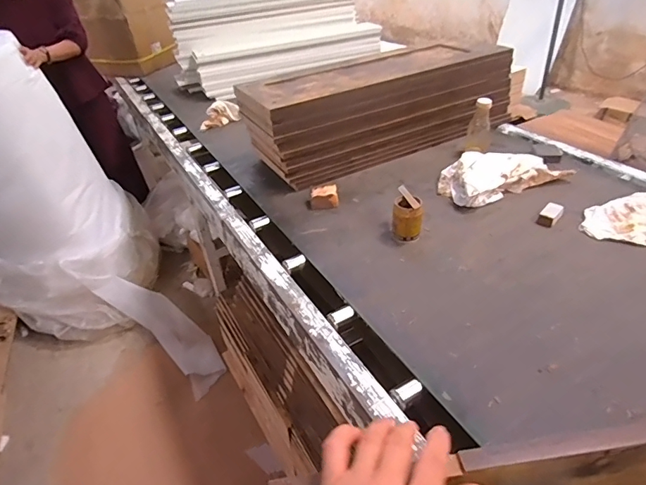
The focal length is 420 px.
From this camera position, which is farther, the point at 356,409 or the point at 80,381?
the point at 80,381

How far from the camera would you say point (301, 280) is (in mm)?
1067

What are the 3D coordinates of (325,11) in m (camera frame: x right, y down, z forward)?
(0.010, -1.166, 2.146)

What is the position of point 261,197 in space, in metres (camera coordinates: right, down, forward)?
(-0.177, -0.130, 1.211)

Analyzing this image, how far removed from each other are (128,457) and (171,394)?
0.818 feet

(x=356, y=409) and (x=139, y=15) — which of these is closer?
(x=356, y=409)

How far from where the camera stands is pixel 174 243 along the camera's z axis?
2.462m

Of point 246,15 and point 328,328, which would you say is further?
point 246,15

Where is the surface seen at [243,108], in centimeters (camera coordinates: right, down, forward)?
(-23.5, -39.7, 125.2)

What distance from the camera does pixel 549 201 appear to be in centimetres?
107.0

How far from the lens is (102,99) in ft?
7.493

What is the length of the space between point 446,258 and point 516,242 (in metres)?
0.183

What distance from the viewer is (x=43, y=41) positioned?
196.7cm

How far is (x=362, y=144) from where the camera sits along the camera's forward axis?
129.0 centimetres

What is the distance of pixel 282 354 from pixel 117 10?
7.586 feet

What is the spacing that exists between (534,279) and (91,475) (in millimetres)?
1535

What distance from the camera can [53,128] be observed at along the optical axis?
1781mm

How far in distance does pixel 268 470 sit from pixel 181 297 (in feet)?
3.306

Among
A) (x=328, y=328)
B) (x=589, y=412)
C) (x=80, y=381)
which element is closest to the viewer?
(x=589, y=412)

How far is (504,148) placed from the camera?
1.330 m

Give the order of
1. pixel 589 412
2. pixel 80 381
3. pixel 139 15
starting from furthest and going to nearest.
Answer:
pixel 139 15, pixel 80 381, pixel 589 412

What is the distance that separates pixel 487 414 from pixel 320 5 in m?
2.101

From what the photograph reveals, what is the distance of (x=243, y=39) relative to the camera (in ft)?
6.711
